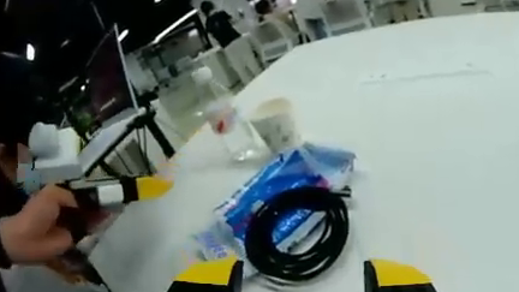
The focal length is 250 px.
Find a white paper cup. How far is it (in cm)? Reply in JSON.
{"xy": [273, 120], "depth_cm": 36.6}
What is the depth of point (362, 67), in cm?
63.1
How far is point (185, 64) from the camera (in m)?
4.403
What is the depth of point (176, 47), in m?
4.590
